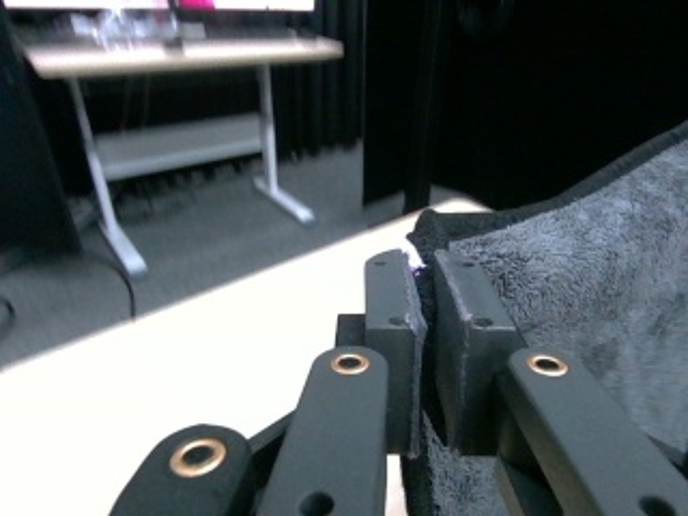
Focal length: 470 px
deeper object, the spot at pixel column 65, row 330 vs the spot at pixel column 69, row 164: The spot at pixel column 69, row 164
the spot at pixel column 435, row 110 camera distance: 1.5 m
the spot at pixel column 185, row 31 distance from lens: 2.1 m
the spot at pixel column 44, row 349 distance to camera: 1.5 m
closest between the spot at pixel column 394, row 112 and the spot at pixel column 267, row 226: The spot at pixel column 394, row 112
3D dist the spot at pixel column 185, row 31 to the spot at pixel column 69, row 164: 0.8 m
